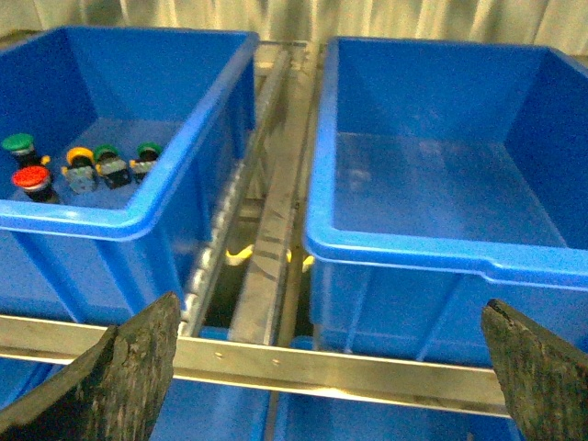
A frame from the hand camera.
[request] In a list sorted by decreasing x-coordinate, would an object exactly at the image centre come after or before the blue bin @ column 111, row 221?
[reply] before
[request] To drag the blue bin @ column 111, row 221 away from the centre of the photo, which way should it be pulled, left or right?
[reply] left
